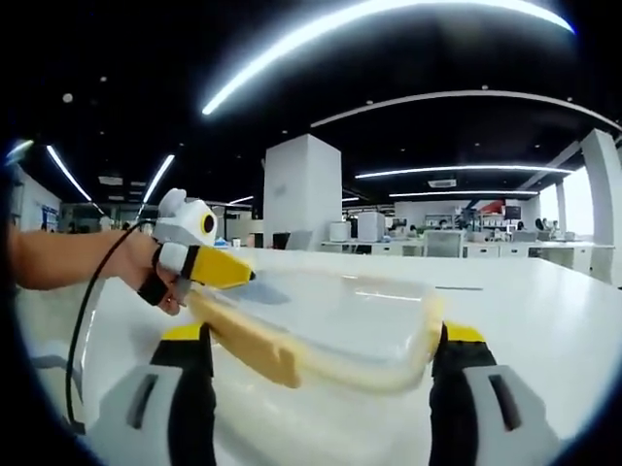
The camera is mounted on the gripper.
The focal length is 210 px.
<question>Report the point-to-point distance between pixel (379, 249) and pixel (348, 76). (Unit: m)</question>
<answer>2.20 m</answer>
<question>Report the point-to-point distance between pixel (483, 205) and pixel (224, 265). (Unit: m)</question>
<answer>6.76 m</answer>
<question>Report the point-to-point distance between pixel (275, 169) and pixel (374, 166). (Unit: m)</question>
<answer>2.57 m</answer>
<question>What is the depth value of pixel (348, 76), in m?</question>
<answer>1.92 m</answer>
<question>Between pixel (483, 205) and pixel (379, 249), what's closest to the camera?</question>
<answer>pixel (379, 249)</answer>
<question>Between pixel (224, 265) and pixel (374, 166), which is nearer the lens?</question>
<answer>pixel (224, 265)</answer>
